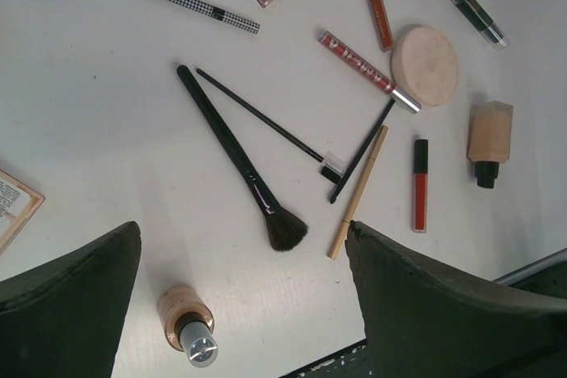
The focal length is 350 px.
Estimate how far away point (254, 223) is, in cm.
32.6
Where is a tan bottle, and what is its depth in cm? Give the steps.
Pixel: (491, 113)
Edge pixels: (486, 188), (492, 102)
Size in the image = √((492 - 486)² + (188 - 102)²) = 86 px
True size ≈ 9.9 cm
Distance from the camera = focal length × true size / size in the image = 350 × 9.9 / 86 = 40.3 cm
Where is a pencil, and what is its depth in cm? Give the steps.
Pixel: (367, 169)
Edge pixels: (331, 258), (385, 126)
Size in the image = √((385 - 331)² + (258 - 126)²) = 143 px
True size ≈ 15.2 cm
Distance from the camera = focal length × true size / size in the image = 350 × 15.2 / 143 = 37.2 cm
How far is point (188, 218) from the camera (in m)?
0.305
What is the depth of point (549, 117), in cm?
47.7
